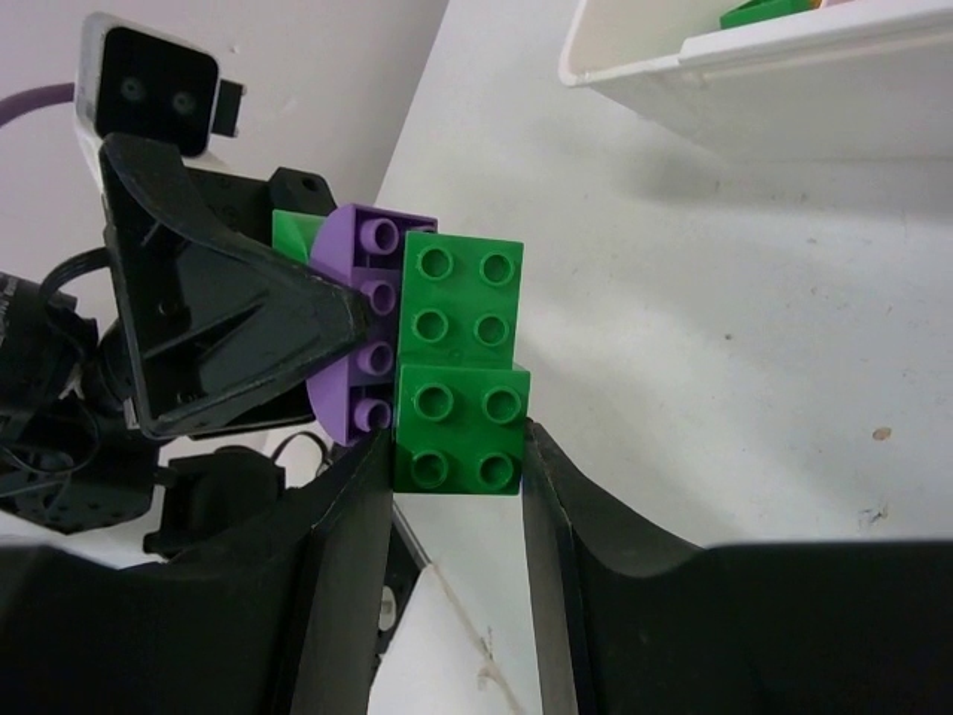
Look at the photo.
<question>In this image, is the green square brick at (462,282) narrower than 4 cm?</question>
<answer>yes</answer>
<question>How far into the scene is the small green plastic brick at (462,416), counting from the camera in centimeters?</question>
<answer>14.1 cm</answer>
<question>What's the distance from my viewpoint to the green square brick at (462,282) in centimeters?</question>
<answer>14.8 cm</answer>
